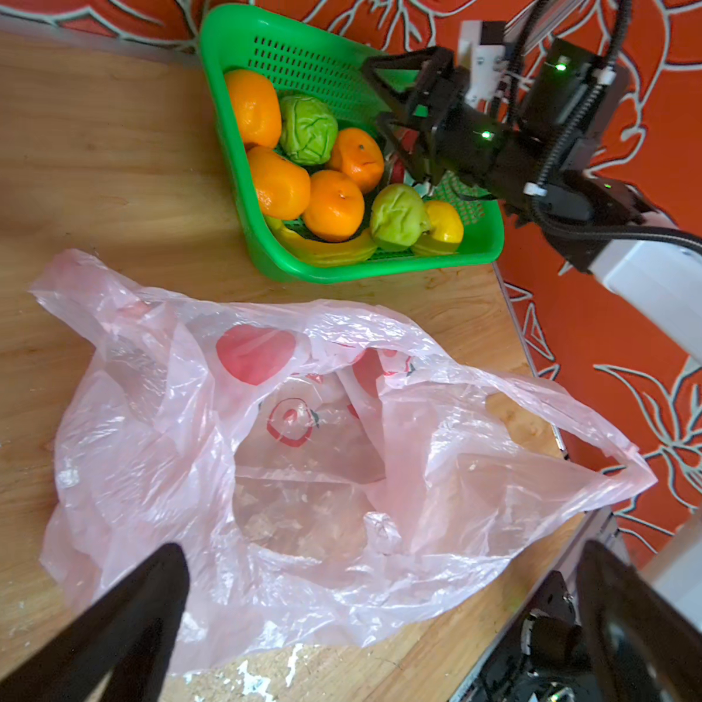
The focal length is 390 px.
For a straight-on approach to the orange at <251, 91>, what lateral and vertical repositioning does the gripper need first in cm? Leave out the unit. Count left and down as positive. -> 12.6, -12.0
Measure the sideways offset of the plastic bag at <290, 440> from the jaws. Measure in cm. Leave out the unit. Count left as positive. -> 8.0
The orange at <251, 91> — how far ahead of the fingertips along the approach axis in cm? Leave out the unit. -> 40.3
how much further does the gripper need to advance to be level with the plastic bag
Measure in cm. Leave out the unit. -> 23.2
